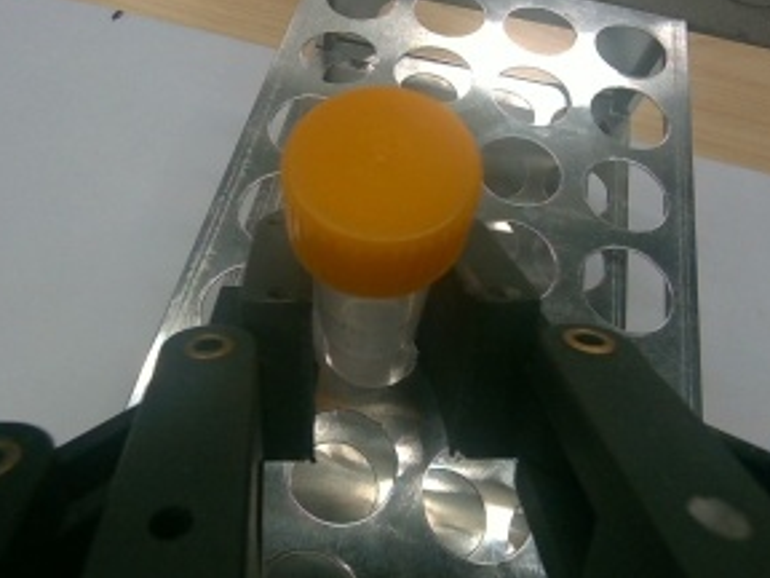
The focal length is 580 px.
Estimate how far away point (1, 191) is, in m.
0.21
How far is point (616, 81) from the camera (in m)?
0.14
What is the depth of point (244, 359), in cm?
6.8
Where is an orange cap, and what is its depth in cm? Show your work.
Pixel: (380, 167)
Edges: (380, 89), (380, 295)
Size in pixels = 295 - 89 = 206 px
True size ≈ 2.0 cm
Depth = focal length · true size / size in pixels = 580 · 2.0 / 206 = 5.6 cm
